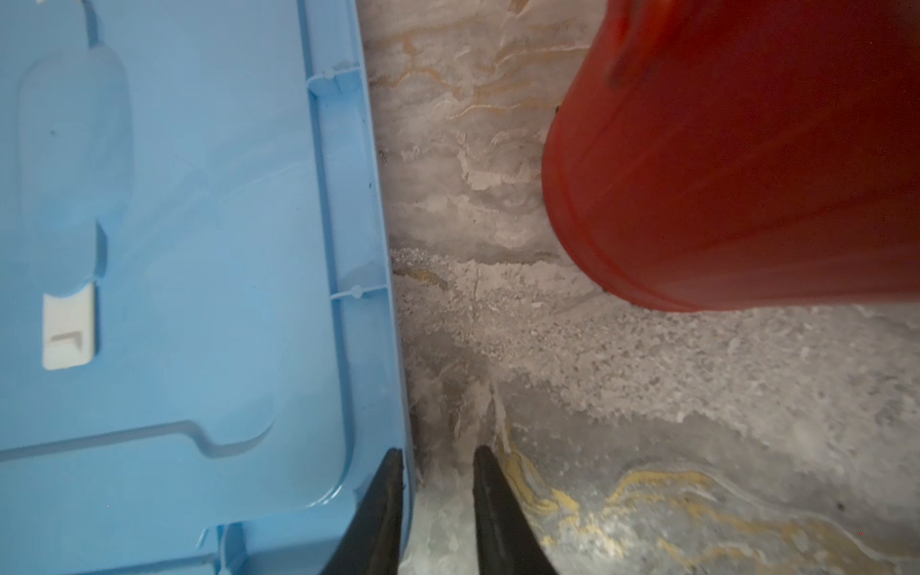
Query: can u tell if the blue lid is left or right of gripper
Result: Left
Query: What's the forward offset of the blue lid from the fingertips along the tool axis, in mm?
Result: 62 mm
Query: which way in the cam pic up or down so the jaws face the blue lid
Result: Up
